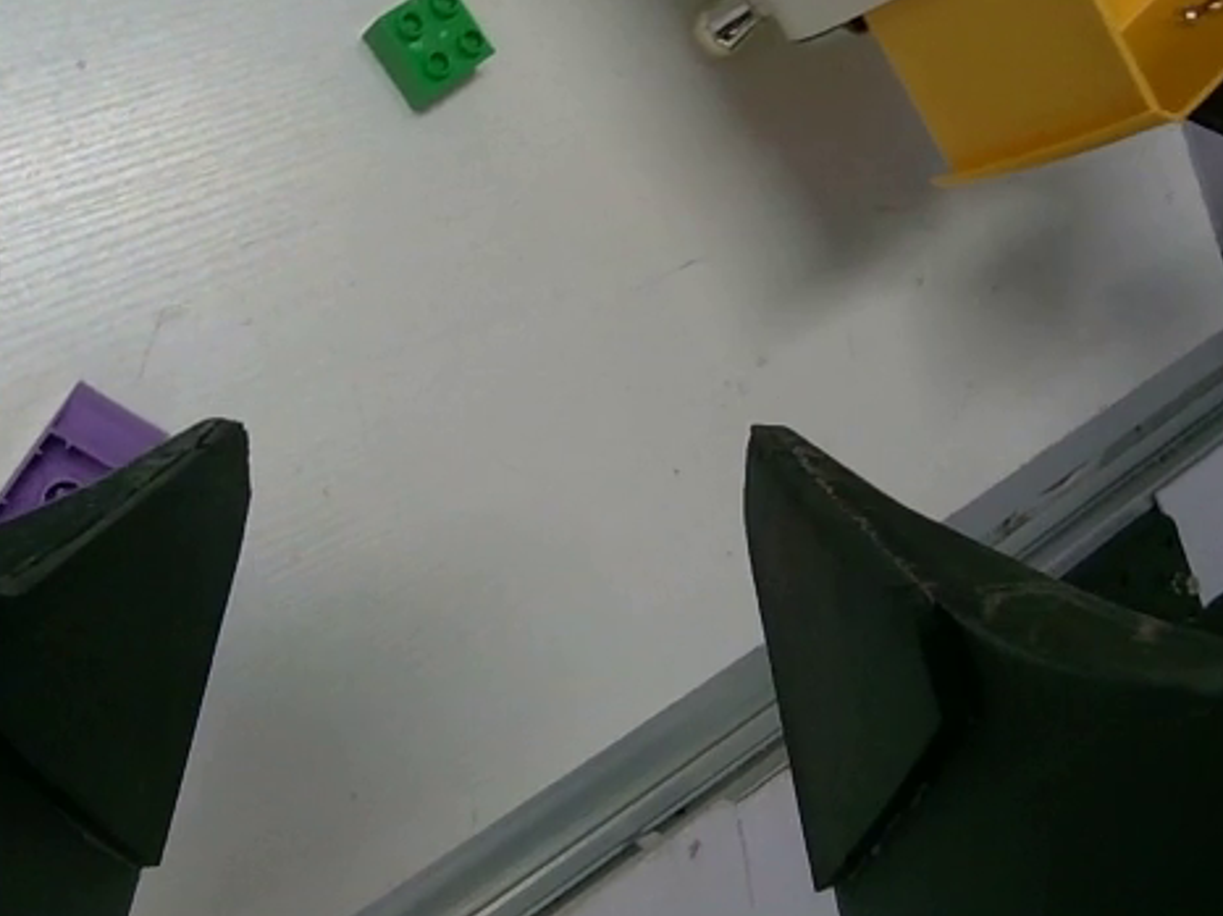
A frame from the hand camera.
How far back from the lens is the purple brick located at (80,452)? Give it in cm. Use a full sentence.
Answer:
From where the picture was taken, the purple brick located at (80,452) is about 29.7 cm away.
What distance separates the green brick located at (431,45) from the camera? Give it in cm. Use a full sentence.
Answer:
The camera is separated from the green brick located at (431,45) by 35.7 cm.
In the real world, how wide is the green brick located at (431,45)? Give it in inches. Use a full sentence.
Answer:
The green brick located at (431,45) is approximately 1.5 in in width.
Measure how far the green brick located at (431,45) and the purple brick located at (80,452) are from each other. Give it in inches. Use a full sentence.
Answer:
The distance of the green brick located at (431,45) from the purple brick located at (80,452) is about 6.9 in.
